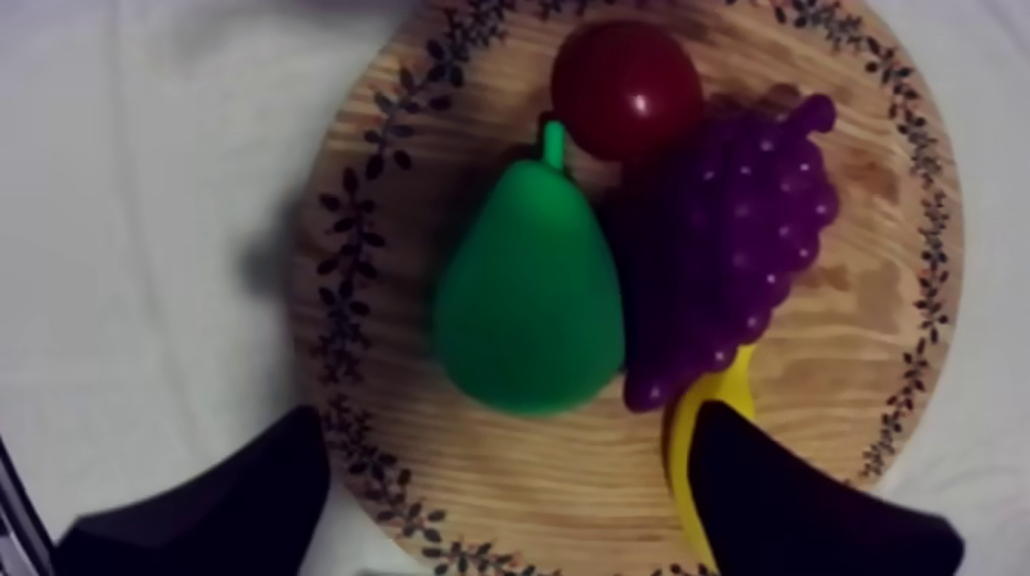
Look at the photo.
The real width of the pear at <528, 313> is roughly 6 cm.
The pear at <528, 313> has a depth from the camera of 18 cm.
